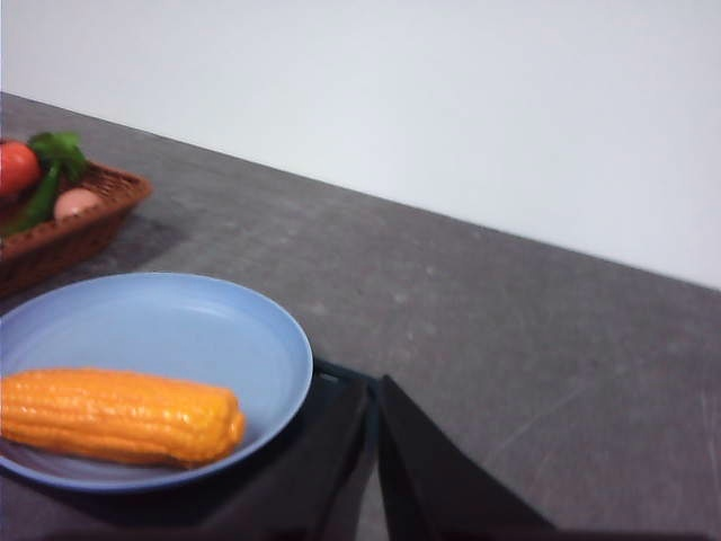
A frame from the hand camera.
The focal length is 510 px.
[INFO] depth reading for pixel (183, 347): 37 centimetres
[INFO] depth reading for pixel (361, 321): 45 centimetres
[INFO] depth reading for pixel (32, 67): 84 centimetres
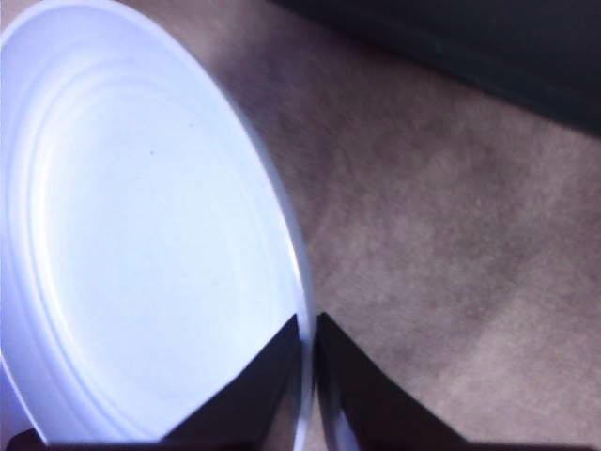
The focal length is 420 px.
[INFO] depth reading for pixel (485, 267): 18 centimetres
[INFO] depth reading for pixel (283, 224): 10 centimetres
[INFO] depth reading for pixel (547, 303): 17 centimetres
